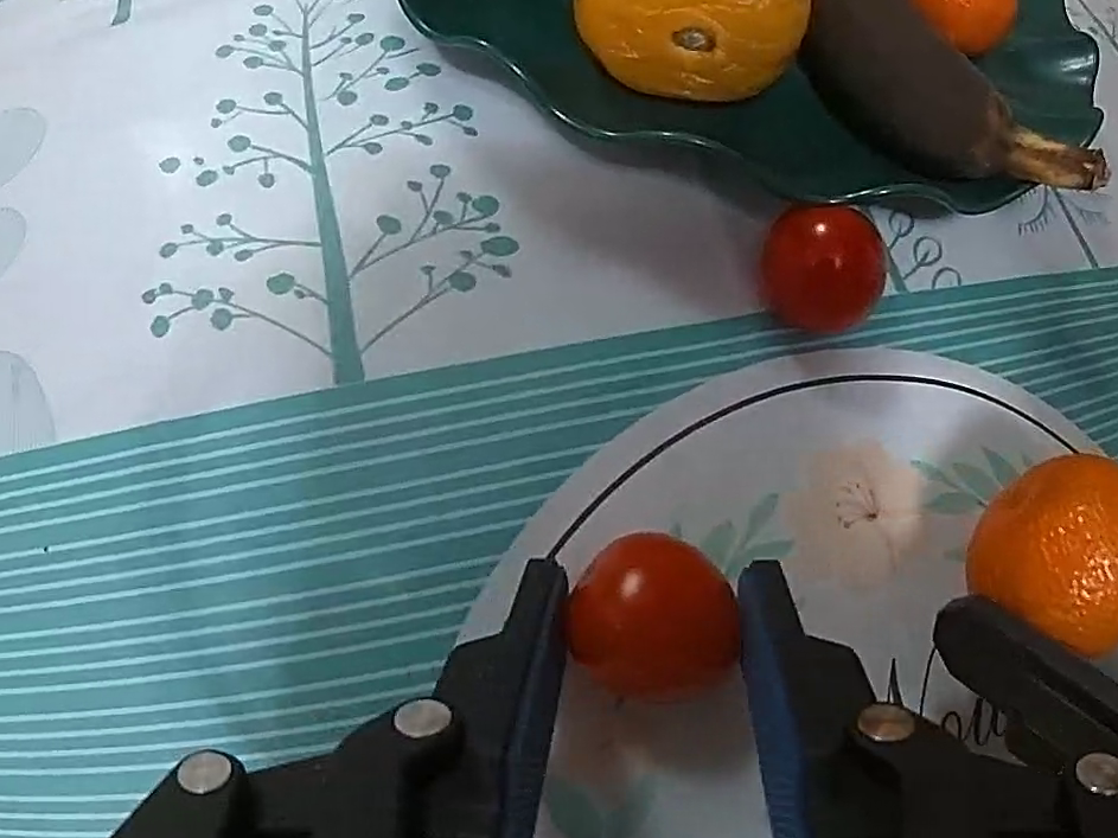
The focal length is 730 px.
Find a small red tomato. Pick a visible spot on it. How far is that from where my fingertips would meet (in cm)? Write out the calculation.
Where the fingertips would meet: at (639, 590), depth ≈ 13.1 cm
Small red tomato: at (652, 614), depth ≈ 10.6 cm
Ahead = object depth - fingertip depth = 10.6 - 13.1 = -2.5 cm
Right of the fingertips ≈ 0.2 cm
Down from the fingertips ≈ -0.3 cm
Distance = √(ahead² + right² + down²) = √((-2.5)² + 0.2² + (-0.3)²) = 2.5 cm
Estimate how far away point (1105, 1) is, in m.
0.270
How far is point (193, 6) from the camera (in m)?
0.161
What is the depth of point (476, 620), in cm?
12.5
